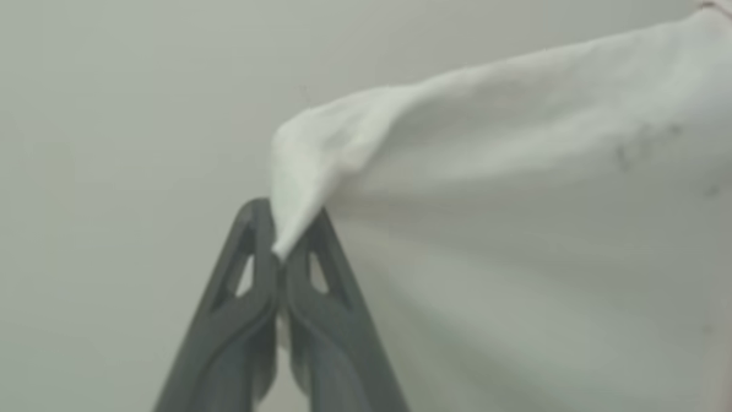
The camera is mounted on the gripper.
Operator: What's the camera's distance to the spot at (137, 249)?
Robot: 59.7 centimeters
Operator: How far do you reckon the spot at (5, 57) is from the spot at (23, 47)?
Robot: 2.1 centimeters
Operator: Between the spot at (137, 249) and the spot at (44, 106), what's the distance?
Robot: 17.3 centimeters
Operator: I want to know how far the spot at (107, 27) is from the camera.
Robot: 57.7 centimeters
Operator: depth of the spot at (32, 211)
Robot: 57.6 centimeters
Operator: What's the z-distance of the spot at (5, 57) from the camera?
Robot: 56.0 centimeters
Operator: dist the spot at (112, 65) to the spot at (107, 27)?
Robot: 3.9 centimeters
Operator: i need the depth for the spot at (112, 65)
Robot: 58.1 centimeters
